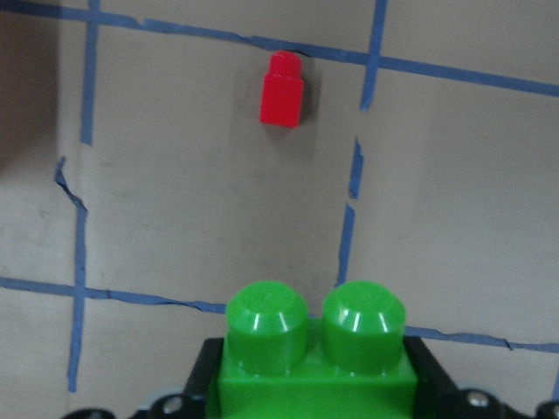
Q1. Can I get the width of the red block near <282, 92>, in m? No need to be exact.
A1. 0.03 m

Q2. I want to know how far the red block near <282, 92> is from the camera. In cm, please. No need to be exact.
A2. 32 cm

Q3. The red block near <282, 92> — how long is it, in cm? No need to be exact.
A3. 6 cm

